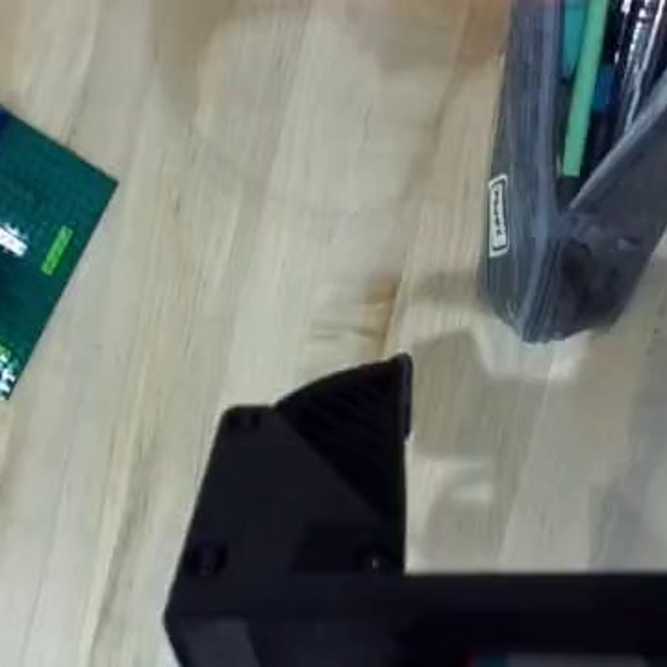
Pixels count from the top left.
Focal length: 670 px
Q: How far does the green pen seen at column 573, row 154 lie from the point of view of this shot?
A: About 12.7 in
